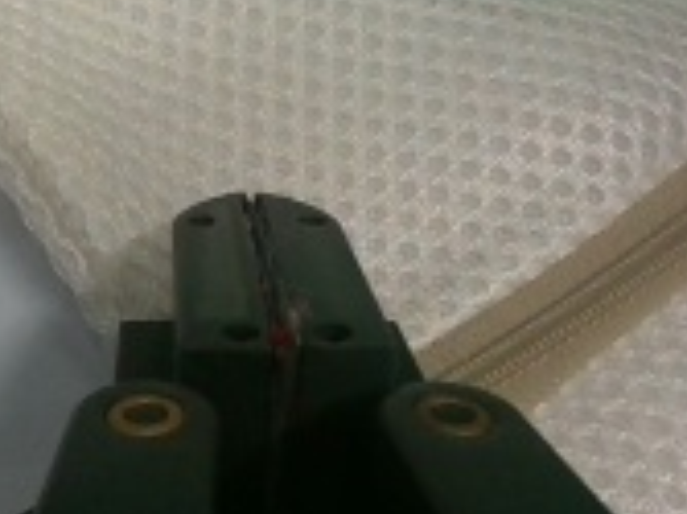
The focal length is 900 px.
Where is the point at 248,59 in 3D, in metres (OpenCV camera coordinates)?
(-0.013, -0.026, 0.119)

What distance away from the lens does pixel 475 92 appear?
0.418ft

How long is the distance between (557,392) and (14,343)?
6.5 cm

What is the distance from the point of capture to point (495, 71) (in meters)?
0.13

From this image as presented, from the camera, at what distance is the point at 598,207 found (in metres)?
0.12

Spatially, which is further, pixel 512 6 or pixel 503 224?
pixel 512 6

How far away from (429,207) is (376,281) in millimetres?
13

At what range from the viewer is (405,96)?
0.405 ft

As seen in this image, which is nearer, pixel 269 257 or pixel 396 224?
pixel 269 257

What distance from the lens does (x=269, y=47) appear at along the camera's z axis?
120 mm

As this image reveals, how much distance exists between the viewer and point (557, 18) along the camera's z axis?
142mm

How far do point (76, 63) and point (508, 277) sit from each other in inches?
2.37

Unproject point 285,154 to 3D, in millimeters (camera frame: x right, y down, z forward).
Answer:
(-8, -13, 114)

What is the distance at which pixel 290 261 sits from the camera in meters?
0.09

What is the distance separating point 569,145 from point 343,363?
0.06m

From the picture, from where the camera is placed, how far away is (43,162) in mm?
108

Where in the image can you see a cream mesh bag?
[446, 2]
